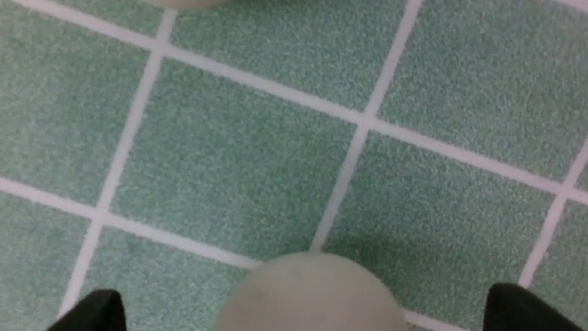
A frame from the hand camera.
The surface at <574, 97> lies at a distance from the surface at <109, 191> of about ten centimetres.
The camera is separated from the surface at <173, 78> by fourteen centimetres.
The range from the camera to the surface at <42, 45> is thirteen centimetres.
